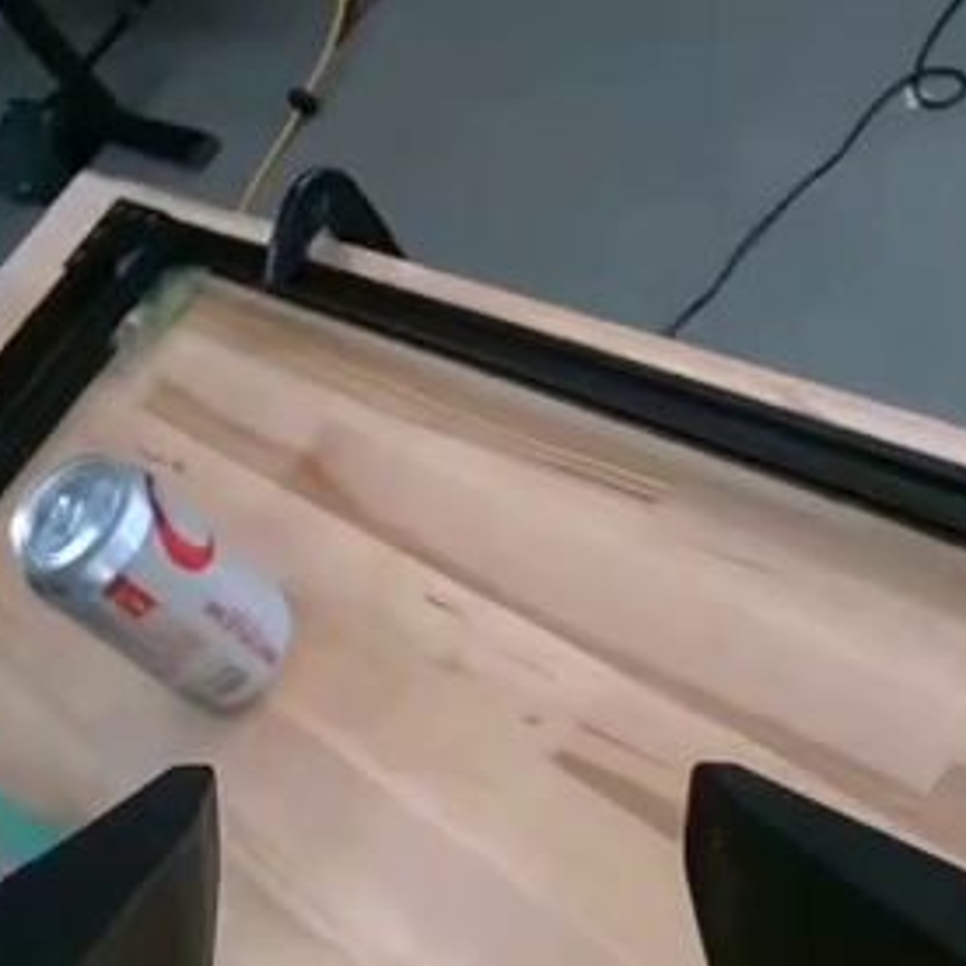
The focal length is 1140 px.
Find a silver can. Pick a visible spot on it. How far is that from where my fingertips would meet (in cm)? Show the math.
Where the fingertips would meet: pixel (470, 809), depth ≈ 10.9 cm
Silver can: pixel (180, 603), depth ≈ 45.2 cm
Forward = object depth − fingertip depth = 45.2 − 10.9 = 34.3 cm
Right of the fingertips ≈ -8.2 cm
Down from the fingertips ≈ -2.4 cm
Distance = √(forward² + right² + down²) = √(34.3² + (-8.2)² + (-2.4)²) = 35.3 cm
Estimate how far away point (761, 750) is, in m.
0.392
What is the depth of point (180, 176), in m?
2.453
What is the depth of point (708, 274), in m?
1.654
